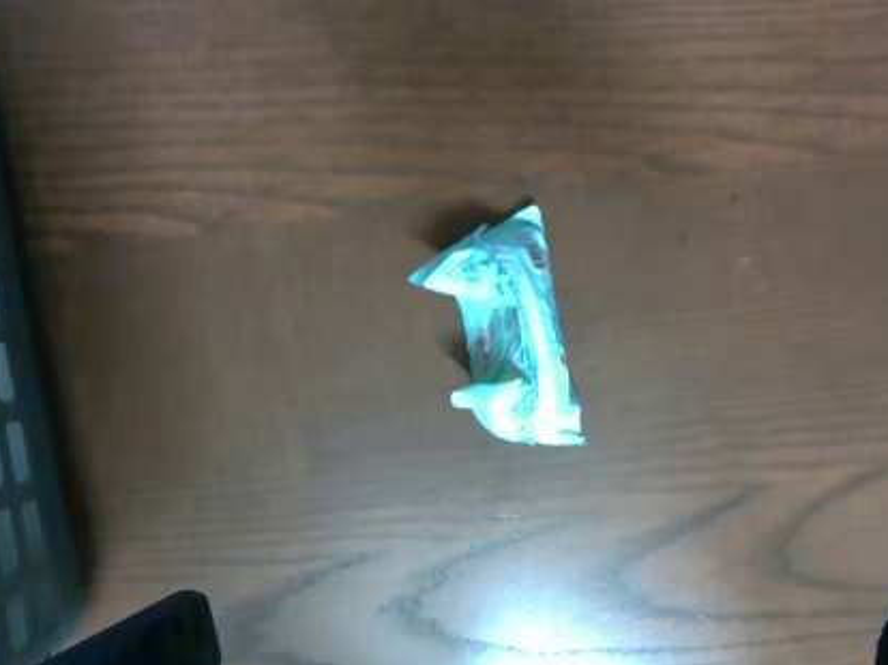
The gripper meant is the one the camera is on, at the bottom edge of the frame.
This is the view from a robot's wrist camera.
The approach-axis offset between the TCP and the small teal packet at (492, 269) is 283 millimetres.
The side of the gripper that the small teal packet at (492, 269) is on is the left.
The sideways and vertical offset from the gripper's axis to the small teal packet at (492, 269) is 27 millimetres to the left and 32 millimetres down.
